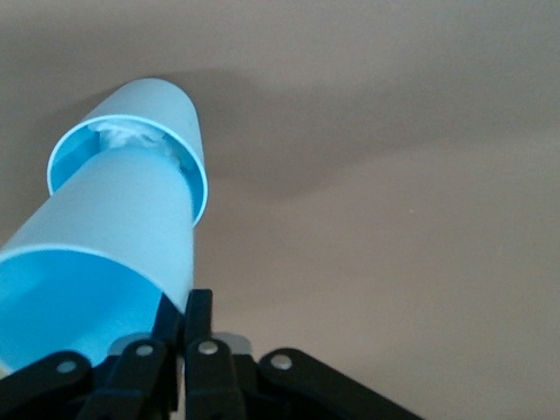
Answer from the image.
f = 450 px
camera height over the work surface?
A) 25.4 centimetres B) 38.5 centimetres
A
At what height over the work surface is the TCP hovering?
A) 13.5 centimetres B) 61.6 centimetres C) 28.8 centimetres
A
